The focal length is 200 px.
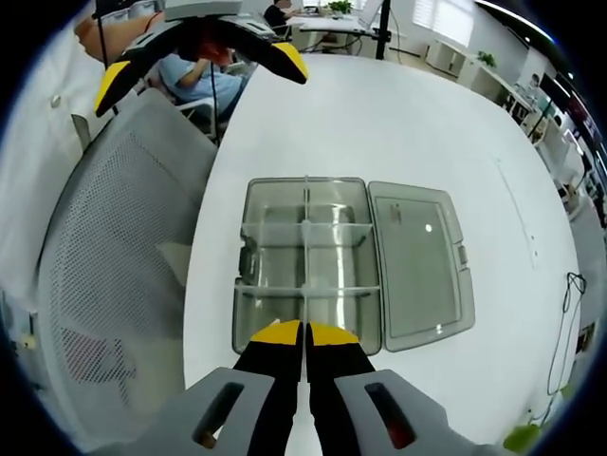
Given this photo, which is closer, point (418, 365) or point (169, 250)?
point (418, 365)

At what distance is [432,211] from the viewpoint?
0.646ft

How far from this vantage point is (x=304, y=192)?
8.18 inches

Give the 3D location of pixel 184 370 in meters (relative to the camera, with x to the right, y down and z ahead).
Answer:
(-0.133, 0.153, 0.154)

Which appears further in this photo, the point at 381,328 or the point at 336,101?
the point at 336,101

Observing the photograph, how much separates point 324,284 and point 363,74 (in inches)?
21.30

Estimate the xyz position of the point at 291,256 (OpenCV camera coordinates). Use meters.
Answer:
(-0.013, 0.026, 0.207)

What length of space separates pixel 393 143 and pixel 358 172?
0.10 meters

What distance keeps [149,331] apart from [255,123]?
349 mm

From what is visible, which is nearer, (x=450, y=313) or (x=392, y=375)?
(x=392, y=375)

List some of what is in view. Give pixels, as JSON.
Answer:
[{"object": "grey mesh chair", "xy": [114, 285]}]

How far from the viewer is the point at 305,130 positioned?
29.0cm

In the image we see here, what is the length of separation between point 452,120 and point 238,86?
87.9 centimetres

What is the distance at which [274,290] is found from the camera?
16.1cm

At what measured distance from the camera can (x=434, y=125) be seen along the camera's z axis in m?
0.31

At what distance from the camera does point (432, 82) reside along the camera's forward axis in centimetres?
43.0

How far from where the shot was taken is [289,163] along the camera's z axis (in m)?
0.26

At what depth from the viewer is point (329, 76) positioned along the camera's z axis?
389 mm
